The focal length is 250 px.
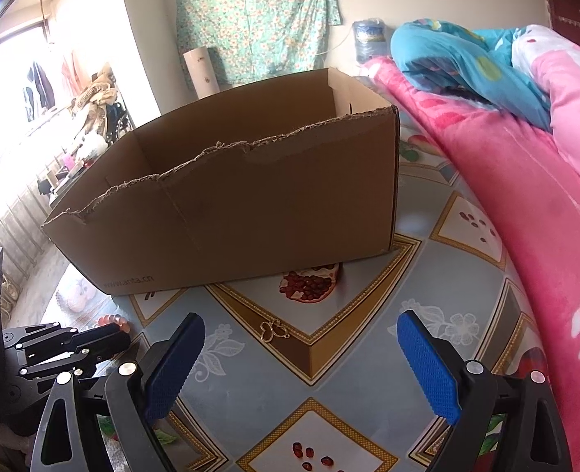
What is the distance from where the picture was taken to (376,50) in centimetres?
140.0

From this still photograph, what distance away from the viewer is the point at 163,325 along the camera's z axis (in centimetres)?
18.8

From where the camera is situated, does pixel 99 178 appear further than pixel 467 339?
Yes

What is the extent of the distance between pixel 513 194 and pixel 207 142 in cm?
37.8

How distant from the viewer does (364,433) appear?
0.346 ft

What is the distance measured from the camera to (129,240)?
163 millimetres

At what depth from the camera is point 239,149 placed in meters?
0.122

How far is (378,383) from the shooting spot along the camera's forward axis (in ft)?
0.408

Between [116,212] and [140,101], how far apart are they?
1889mm

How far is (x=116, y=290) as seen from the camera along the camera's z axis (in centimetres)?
21.4

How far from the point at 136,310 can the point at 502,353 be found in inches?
11.62

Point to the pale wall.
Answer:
[148, 43]

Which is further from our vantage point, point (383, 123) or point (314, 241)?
point (314, 241)

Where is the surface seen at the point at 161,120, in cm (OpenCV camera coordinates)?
(-18.3, -16.4, 29.7)

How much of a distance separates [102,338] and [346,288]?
20.0 cm

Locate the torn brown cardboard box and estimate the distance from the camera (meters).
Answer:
(254,200), 0.146 meters

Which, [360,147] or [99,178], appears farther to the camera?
[99,178]

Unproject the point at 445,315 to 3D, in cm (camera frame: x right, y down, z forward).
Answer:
(9.9, 5.0, 13.3)

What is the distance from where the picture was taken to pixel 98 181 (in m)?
0.234
